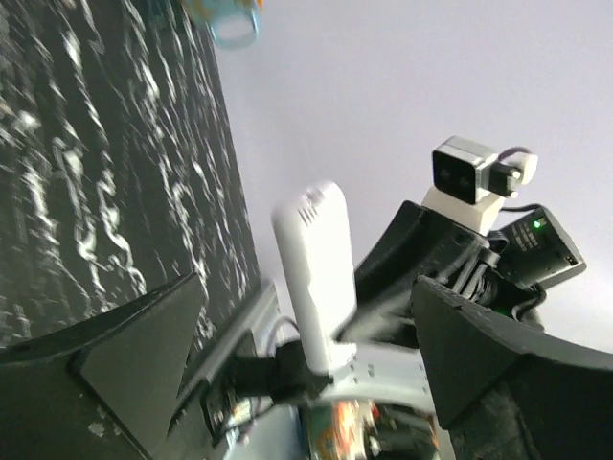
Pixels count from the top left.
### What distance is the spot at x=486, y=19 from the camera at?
67.6 centimeters

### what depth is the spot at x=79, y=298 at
31.3 centimeters

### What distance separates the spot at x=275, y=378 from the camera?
53.9 centimeters

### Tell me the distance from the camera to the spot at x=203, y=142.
59.5 centimeters

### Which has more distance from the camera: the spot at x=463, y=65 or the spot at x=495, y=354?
the spot at x=463, y=65

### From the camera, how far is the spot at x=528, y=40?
67.3 centimeters

